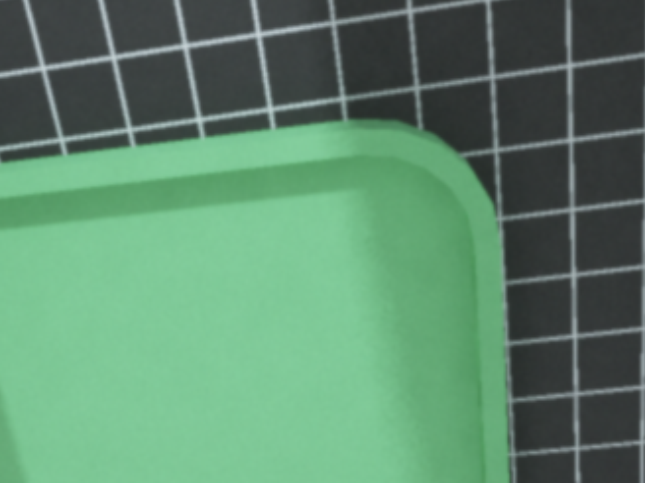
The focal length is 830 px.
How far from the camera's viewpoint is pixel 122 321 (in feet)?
0.68

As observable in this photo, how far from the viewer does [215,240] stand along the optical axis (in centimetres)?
20.1

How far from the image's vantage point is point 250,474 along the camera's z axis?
0.733ft

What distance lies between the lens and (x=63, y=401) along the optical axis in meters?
0.22

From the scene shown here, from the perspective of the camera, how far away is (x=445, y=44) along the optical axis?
18.8cm

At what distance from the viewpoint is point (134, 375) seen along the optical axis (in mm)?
213

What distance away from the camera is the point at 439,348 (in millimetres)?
210

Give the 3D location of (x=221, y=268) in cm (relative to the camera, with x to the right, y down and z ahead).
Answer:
(-2.5, 0.7, 20.3)

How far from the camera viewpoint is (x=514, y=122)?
0.637 feet
